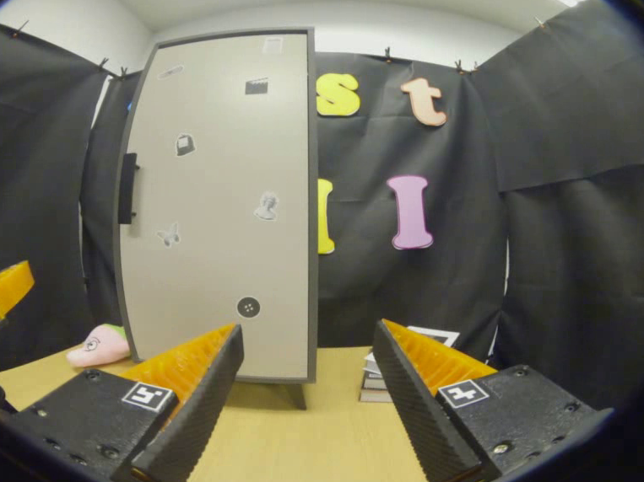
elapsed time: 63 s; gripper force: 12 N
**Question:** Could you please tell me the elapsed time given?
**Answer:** The elapsed time is 63 s.

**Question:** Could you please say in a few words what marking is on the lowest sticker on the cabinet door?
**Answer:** A dark, round button picture

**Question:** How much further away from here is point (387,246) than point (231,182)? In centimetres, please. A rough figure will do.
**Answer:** roughly 66 cm

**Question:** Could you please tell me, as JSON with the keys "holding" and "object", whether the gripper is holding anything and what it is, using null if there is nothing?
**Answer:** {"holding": false, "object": null}

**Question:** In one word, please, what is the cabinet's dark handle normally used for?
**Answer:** Opening

